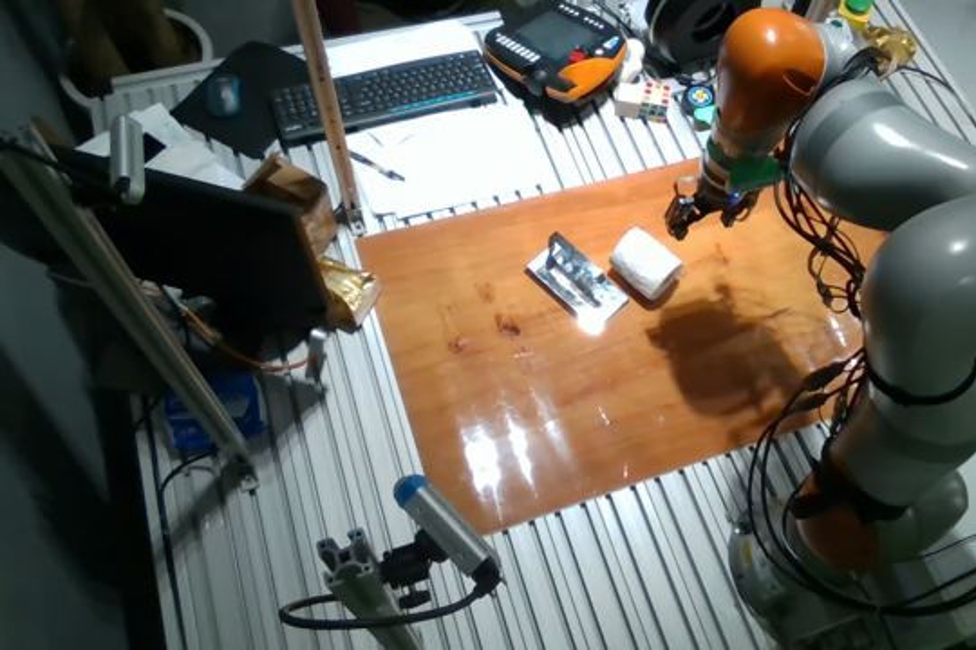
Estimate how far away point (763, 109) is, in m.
1.002
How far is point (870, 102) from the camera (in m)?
0.851
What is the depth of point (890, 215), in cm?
84.4
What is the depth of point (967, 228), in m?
0.713
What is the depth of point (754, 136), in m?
1.061
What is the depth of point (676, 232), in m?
1.312
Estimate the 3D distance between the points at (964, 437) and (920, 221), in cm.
24.5
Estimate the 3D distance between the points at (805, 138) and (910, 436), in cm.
33.4
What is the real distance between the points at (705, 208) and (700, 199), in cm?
2.4
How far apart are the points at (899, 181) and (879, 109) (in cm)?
8.2
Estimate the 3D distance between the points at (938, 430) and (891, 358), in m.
0.118
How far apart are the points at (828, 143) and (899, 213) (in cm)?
10.2
